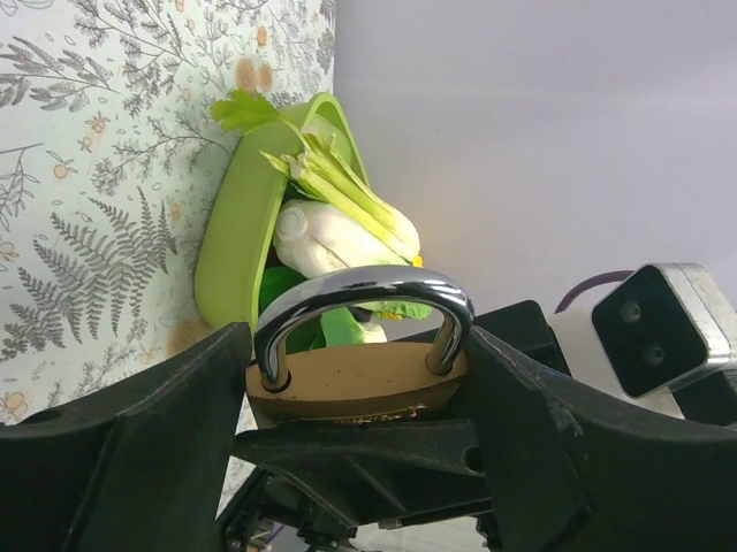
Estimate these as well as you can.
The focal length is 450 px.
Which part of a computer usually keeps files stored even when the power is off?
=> The storage drive, such as an SSD
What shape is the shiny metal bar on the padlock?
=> A curved U shape
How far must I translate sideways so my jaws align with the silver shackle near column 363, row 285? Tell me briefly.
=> My estimate is 0.2 cm right.
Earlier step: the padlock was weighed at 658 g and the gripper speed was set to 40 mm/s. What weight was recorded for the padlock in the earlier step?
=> The padlock was recorded at 658 g.
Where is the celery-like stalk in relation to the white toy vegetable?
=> The celery-like stalk is lying next to the white toy vegetable, partly on top of it.
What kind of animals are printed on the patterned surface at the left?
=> The pattern on that surface shows plants such as ferns and leafy sprigs, not animals.
